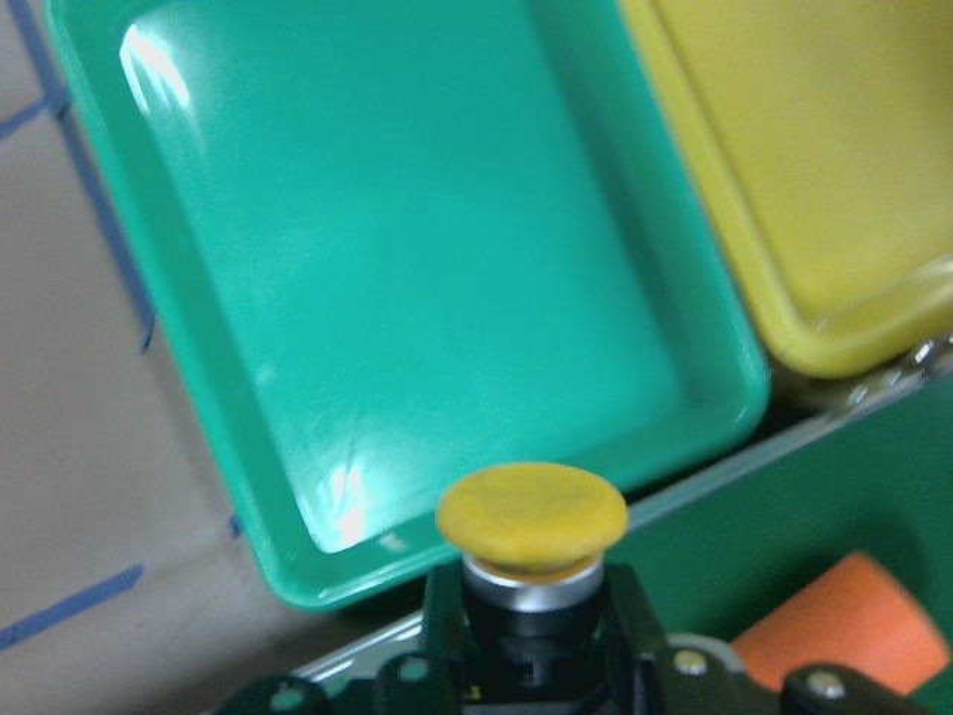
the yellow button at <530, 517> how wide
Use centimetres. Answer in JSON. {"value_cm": 3.8}
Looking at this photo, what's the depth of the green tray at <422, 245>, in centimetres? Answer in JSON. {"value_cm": 34.6}
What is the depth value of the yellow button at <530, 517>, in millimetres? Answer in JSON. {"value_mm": 135}
